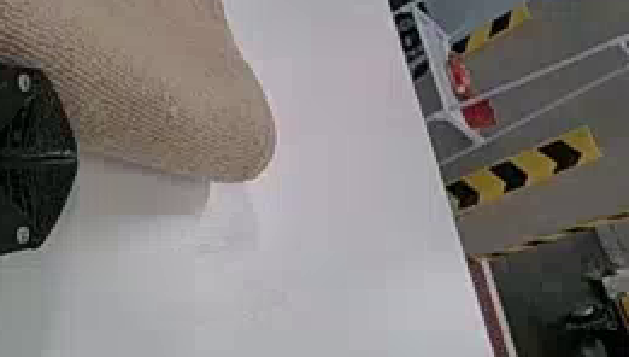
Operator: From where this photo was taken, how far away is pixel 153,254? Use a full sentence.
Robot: The distance from the camera to pixel 153,254 is 24.3 cm.
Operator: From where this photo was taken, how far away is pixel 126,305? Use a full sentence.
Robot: The distance from the camera to pixel 126,305 is 22.1 cm.
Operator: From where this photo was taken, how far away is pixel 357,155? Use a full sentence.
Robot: The distance from the camera to pixel 357,155 is 44.7 cm.
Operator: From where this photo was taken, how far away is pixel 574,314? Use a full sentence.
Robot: The distance from the camera to pixel 574,314 is 376.4 cm.
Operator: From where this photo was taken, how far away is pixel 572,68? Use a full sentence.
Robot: The distance from the camera to pixel 572,68 is 202.2 cm.
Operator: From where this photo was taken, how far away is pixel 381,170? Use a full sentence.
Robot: The distance from the camera to pixel 381,170 is 46.9 cm.
